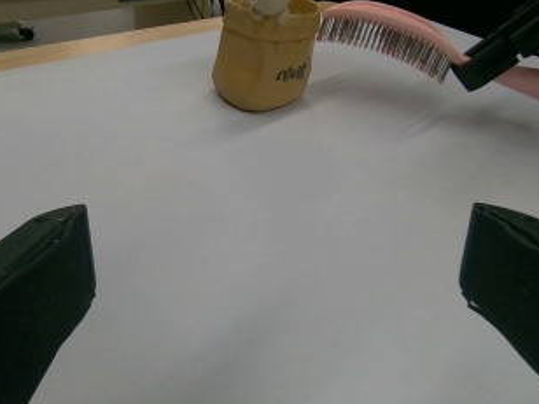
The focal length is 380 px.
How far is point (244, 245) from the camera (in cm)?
21.0
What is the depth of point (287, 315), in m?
0.179
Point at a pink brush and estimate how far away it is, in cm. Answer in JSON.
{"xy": [366, 23], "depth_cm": 32.1}
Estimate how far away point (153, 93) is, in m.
0.331
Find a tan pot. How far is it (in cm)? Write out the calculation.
Position in the image: (265, 48)
Opposite edges: (219, 42), (311, 59)
Apparent size = √((311 - 219)² + (59 - 42)²) = 94 px
Actual size ≈ 7.5 cm
Depth = focal length · actual size / apparent size = 380 · 7.5 / 94 = 30.3 cm
